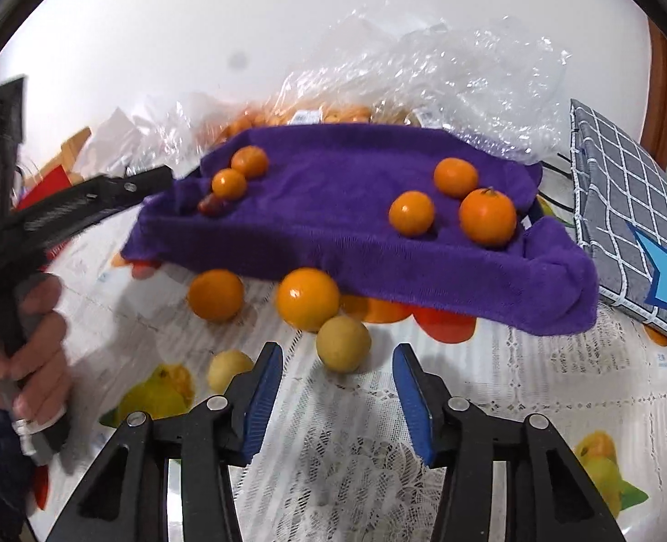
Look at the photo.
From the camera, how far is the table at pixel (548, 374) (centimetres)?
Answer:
11.4 centimetres
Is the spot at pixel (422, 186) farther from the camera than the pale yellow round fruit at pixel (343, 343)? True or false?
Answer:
true
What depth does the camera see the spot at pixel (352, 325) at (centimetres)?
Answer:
13.2 centimetres
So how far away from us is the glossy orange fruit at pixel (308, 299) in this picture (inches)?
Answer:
5.6 inches
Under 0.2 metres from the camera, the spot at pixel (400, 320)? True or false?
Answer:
true
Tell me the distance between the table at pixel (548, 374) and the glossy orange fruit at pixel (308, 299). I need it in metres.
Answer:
0.141 metres
